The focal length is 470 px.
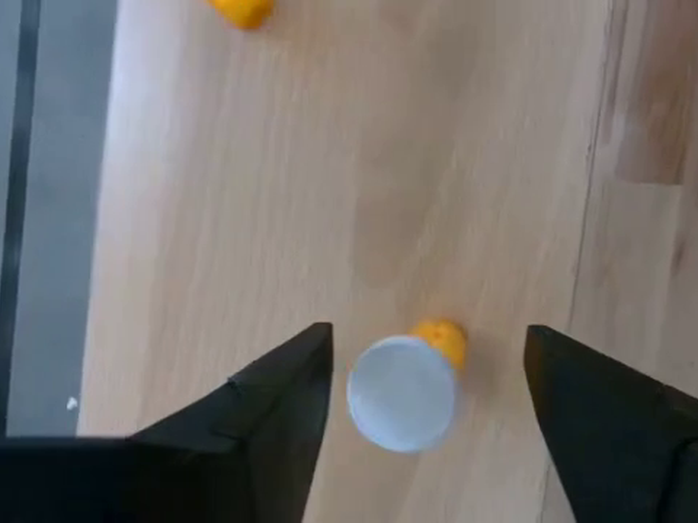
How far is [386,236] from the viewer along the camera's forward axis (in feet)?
0.56

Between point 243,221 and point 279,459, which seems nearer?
point 279,459

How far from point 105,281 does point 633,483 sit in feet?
0.67

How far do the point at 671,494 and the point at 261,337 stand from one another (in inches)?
5.94

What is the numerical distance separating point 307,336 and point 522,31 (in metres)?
0.13

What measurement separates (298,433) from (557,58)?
0.466 feet

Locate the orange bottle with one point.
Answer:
(444, 339)

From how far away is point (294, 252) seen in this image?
181 mm

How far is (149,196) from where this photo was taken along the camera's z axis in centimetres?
20.1

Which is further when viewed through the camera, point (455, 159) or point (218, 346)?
point (218, 346)

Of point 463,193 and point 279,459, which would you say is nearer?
point 279,459

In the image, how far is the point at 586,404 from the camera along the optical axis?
0.07 meters

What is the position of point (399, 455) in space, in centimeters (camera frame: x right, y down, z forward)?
(1.9, 7.1, 17.1)

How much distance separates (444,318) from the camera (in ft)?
0.54

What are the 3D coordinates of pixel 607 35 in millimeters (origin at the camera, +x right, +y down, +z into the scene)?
(83, -73, 144)

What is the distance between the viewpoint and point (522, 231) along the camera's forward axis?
15.4 cm

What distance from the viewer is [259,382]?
7.4 cm

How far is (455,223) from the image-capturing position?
6.35 inches
